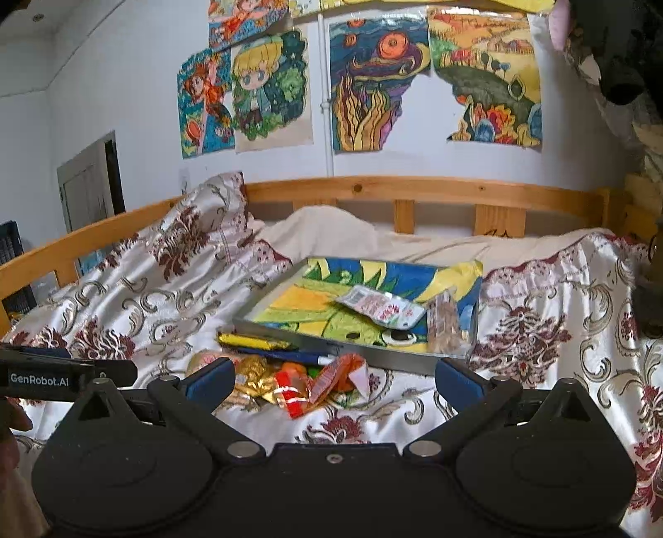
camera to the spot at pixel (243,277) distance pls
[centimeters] Around 56.1 cm.
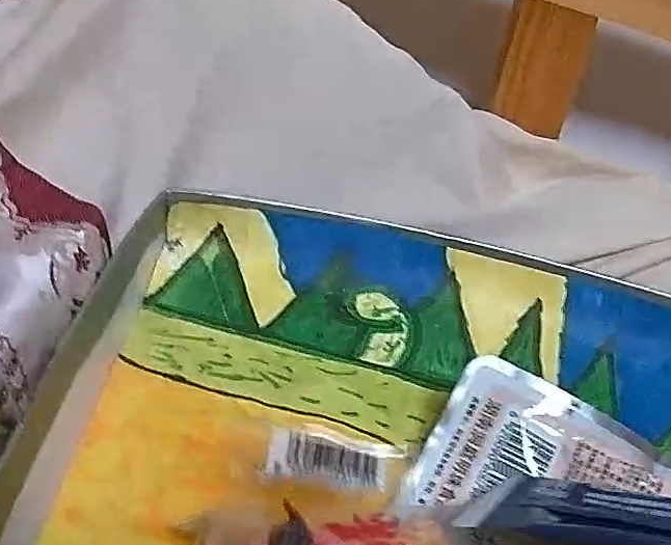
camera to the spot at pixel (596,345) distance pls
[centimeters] Around 31.4 cm.
